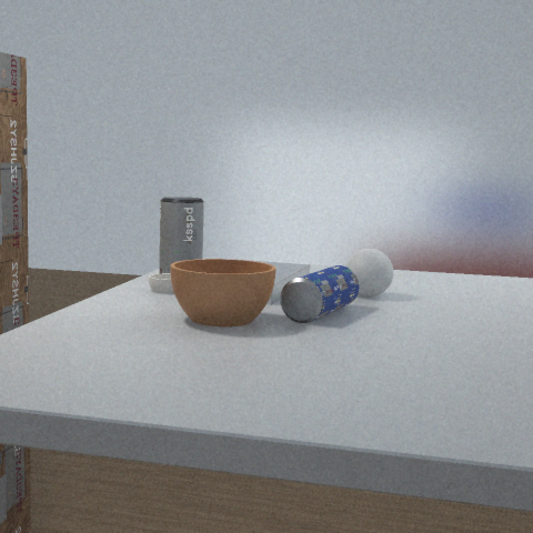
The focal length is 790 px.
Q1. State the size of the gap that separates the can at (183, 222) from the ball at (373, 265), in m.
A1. 0.23

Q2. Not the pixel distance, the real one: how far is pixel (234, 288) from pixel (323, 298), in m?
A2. 0.11

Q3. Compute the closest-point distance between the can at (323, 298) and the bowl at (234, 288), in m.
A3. 0.01

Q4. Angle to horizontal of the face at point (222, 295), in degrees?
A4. 76

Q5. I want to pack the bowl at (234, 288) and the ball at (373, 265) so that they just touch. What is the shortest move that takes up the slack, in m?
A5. 0.18

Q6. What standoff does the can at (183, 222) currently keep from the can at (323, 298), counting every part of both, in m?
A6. 0.23

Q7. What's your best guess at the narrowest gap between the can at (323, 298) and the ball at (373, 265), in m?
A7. 0.05

